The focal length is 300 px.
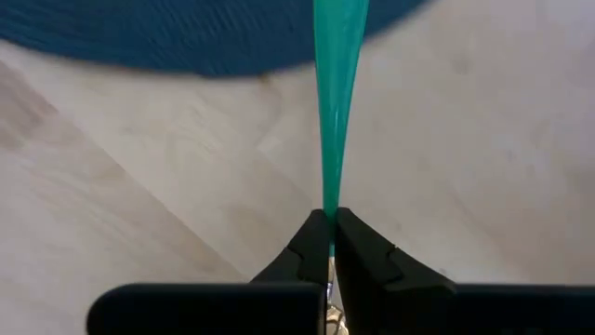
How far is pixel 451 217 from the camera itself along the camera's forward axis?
151mm

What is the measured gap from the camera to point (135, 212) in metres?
0.141

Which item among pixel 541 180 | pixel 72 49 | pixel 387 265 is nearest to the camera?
pixel 387 265

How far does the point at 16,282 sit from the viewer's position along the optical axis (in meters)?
0.138

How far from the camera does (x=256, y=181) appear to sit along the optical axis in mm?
145

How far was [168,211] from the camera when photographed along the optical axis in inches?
5.60

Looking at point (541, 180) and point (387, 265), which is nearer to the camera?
point (387, 265)

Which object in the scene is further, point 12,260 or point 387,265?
point 12,260

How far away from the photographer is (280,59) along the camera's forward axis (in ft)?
0.458

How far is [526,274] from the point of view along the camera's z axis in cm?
15.4

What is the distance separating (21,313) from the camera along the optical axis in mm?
139

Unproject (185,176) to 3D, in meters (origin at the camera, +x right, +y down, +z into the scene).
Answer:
(-0.054, 0.003, 0.143)

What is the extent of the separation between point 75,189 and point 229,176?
0.234 ft

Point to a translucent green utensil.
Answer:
[337,102]

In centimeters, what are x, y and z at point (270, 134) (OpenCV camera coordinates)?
(-1.4, -1.7, 14.5)

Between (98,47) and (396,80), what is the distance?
0.139 m

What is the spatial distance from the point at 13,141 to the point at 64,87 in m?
0.034

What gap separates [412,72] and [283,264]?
12.3 centimetres
